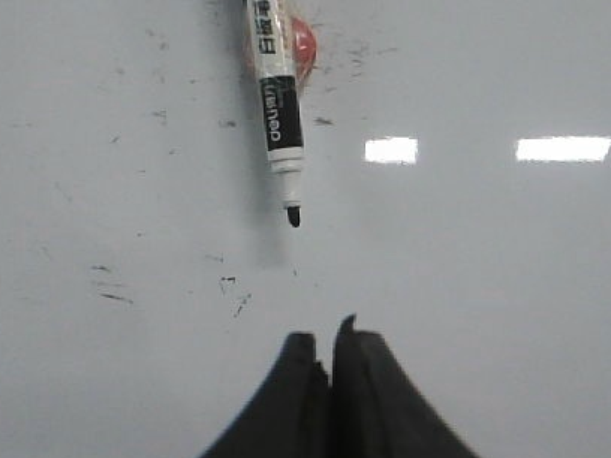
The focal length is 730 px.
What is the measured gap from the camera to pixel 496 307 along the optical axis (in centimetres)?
30.9

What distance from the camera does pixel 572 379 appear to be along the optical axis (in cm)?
31.0

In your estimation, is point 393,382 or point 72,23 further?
point 72,23

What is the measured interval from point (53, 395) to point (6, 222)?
0.074 meters

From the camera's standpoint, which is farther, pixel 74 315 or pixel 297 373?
pixel 74 315

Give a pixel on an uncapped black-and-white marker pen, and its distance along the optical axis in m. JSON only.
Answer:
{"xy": [273, 72], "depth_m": 0.282}

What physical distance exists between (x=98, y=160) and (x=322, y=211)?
0.095 m

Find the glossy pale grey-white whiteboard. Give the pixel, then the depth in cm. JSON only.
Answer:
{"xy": [577, 343], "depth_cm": 30.9}

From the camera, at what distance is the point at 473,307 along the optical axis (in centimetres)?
30.9

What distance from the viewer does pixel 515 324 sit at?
30.9 centimetres

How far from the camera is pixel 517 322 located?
309 millimetres

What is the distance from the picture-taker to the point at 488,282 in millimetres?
309

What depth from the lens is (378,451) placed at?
0.280ft

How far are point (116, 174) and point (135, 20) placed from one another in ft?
0.212

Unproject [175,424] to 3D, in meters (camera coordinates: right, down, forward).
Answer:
(-0.054, 0.082, 0.312)

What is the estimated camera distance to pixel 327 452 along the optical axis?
0.103m

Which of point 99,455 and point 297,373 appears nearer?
point 297,373

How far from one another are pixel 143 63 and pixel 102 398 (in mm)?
140

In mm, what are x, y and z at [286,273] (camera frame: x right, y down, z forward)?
(-8, 19, 309)
